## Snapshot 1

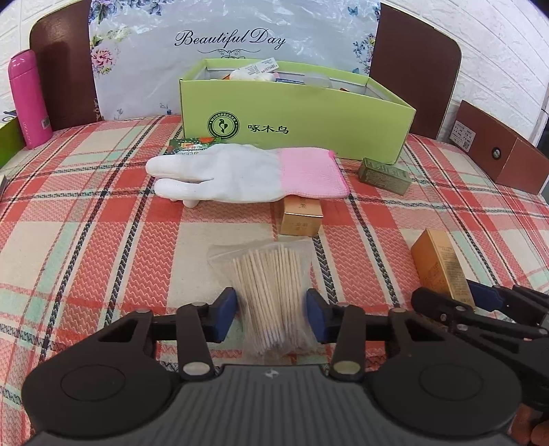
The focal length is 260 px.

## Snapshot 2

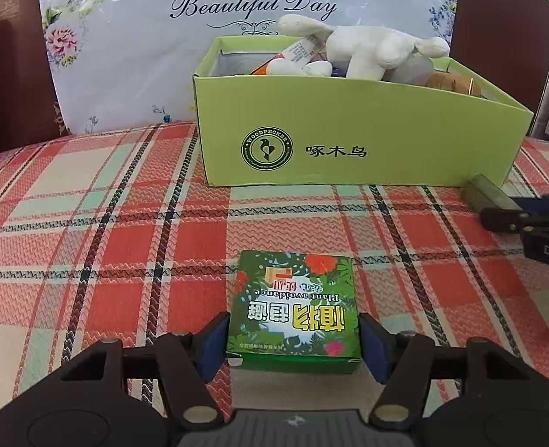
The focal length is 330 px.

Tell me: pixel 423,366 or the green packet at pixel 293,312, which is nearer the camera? pixel 423,366
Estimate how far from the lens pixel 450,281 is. 0.184 m
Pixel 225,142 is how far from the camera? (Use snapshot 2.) 0.221 m
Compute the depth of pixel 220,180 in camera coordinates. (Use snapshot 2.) 0.243 m
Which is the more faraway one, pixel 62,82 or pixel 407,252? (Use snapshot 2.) pixel 62,82
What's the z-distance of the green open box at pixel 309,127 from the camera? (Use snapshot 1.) 0.274 m
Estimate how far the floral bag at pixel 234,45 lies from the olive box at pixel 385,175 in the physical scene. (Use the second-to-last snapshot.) 0.300 m
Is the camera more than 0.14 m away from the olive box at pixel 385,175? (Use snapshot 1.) yes
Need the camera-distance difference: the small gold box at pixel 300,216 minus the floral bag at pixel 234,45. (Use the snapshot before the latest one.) -0.125 m
